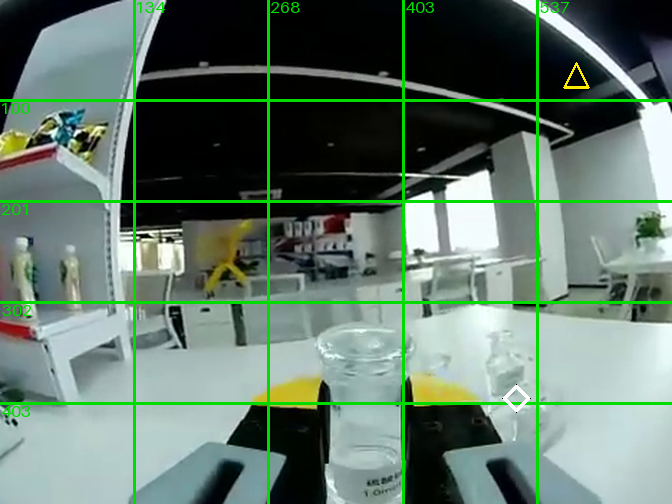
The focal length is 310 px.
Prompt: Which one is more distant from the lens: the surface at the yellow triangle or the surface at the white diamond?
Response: I think the surface at the yellow triangle.

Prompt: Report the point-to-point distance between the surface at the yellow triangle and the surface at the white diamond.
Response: Looks like 12.9 feet.

